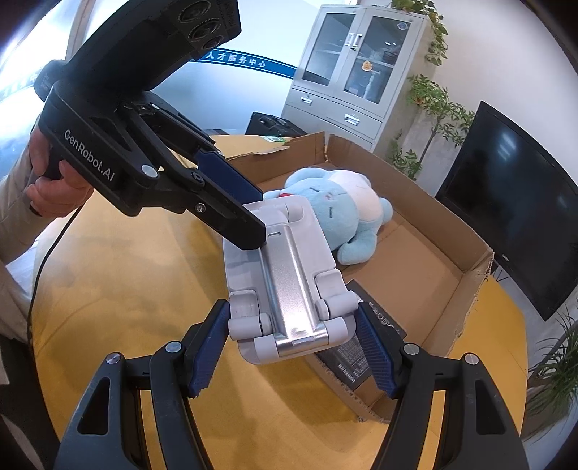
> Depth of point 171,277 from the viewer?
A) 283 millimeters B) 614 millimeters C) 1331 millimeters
A
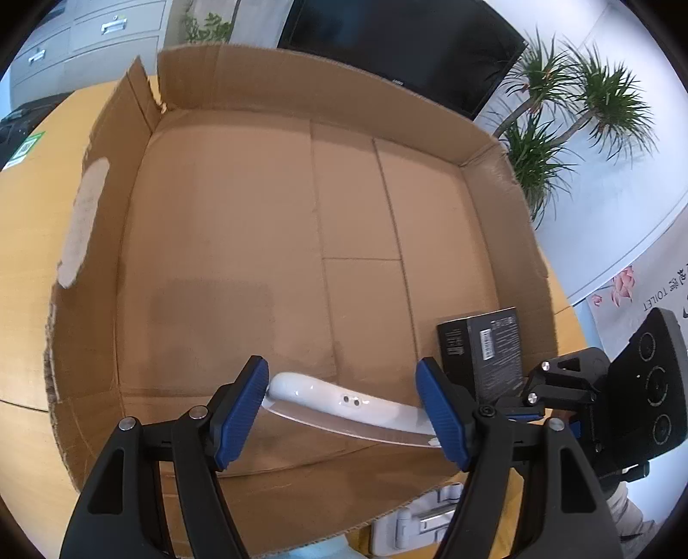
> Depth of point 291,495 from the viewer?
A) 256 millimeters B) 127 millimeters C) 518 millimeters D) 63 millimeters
B
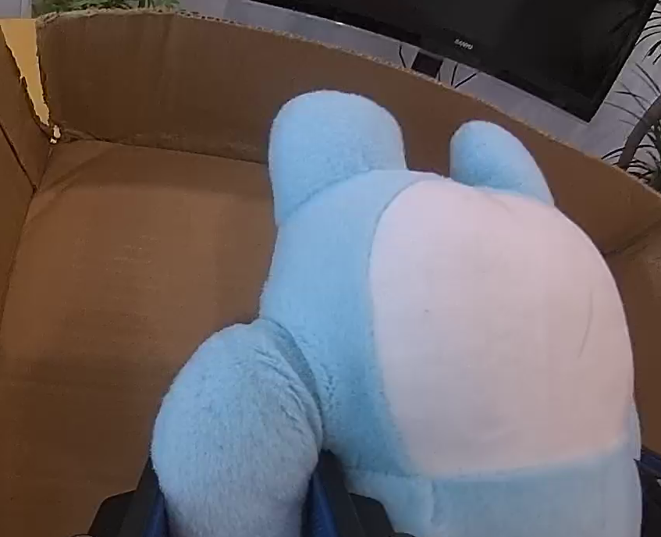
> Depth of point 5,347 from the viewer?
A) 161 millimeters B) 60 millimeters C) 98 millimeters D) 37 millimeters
A
